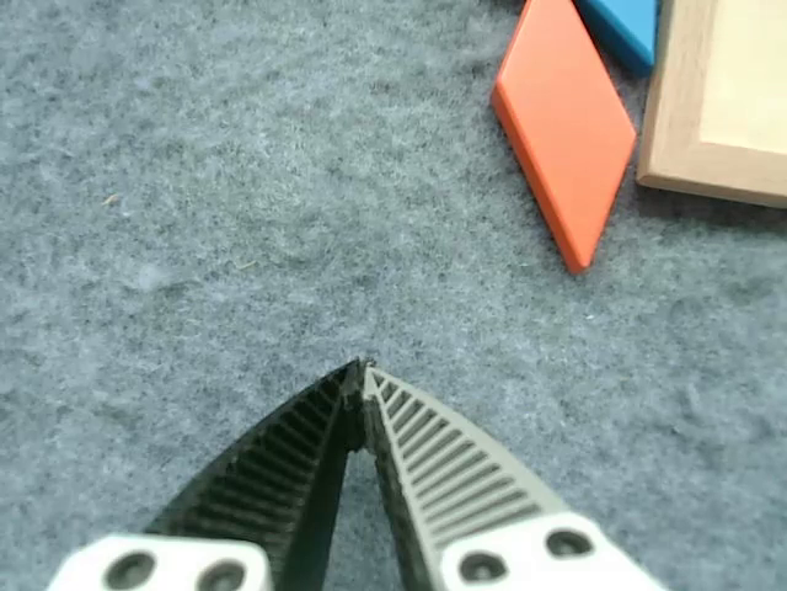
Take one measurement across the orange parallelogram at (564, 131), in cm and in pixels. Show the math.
Physical span ≈ 2.6 cm
Edge pixels: (515, 154), (622, 104)
Span in pixels = sqrt((622 - 515)^2 + (154 - 104)^2) = 118 px
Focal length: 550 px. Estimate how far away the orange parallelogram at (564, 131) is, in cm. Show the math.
Distance from the camera = focal length * physical span / span in pixels = 550 * 2.6 / 118 = 12.1 cm
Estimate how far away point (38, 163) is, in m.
0.146
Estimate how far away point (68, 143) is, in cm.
14.6
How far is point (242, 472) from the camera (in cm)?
9.2
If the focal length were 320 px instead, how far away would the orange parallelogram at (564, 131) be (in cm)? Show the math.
Distance from the camera = focal length * physical span / span in pixels = 320 * 2.6 / 118 = 7.1 cm
